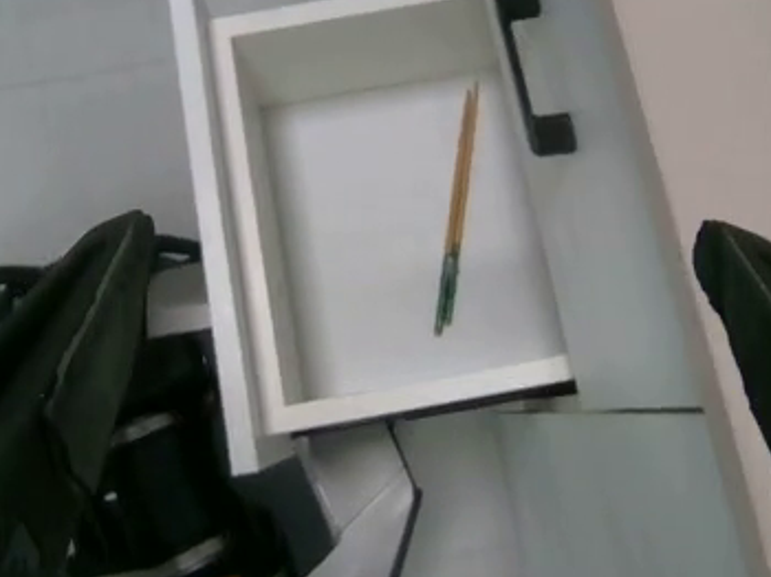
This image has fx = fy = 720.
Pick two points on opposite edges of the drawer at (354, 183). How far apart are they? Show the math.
Physical size: about 32.4 cm
Opposite edges: (318, 2), (400, 413)
Apparent size = sqrt((400 - 318)^2 + (413 - 2)^2) = 419 px
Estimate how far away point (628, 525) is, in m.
0.401
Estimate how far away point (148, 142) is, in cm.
114.7
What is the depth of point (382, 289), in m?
0.665
